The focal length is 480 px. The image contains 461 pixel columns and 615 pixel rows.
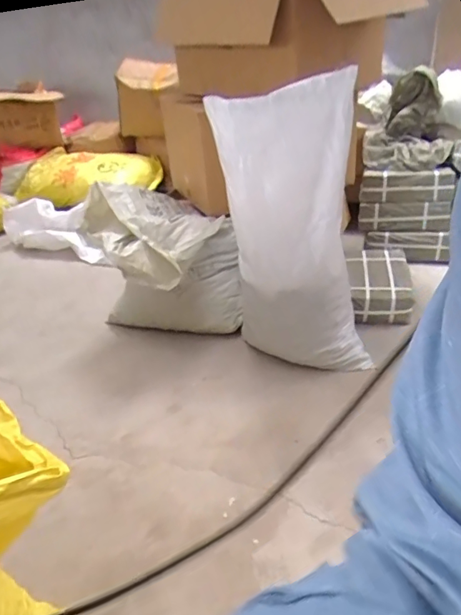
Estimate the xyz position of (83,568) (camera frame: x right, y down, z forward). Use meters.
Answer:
(-0.330, 0.584, 1.086)

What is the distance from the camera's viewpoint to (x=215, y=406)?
57.67 inches

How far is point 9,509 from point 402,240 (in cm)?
186.6

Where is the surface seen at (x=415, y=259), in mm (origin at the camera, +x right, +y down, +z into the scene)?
(792, -204, 2072)

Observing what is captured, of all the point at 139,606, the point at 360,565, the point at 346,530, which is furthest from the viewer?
the point at 346,530

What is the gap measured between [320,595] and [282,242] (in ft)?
3.775

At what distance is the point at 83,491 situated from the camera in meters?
1.242

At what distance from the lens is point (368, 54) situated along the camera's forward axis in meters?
1.644

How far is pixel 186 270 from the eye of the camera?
1657mm

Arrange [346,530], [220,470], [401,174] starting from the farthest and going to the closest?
[401,174] → [220,470] → [346,530]

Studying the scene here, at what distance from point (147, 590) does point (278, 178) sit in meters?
1.030

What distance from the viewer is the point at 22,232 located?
8.625ft

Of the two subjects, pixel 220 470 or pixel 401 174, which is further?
pixel 401 174

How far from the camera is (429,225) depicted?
6.845ft

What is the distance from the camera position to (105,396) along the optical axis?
1.571 metres

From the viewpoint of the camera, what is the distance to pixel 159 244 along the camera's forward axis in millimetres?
1618

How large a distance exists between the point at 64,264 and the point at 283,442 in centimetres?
160.4

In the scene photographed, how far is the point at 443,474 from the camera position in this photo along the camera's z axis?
23.3 cm

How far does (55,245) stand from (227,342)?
1326mm

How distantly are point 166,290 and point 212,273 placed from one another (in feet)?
0.692

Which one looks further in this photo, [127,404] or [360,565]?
[127,404]

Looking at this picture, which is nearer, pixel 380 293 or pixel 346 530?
pixel 346 530

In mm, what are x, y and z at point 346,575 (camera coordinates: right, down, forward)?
(59, 136, 246)
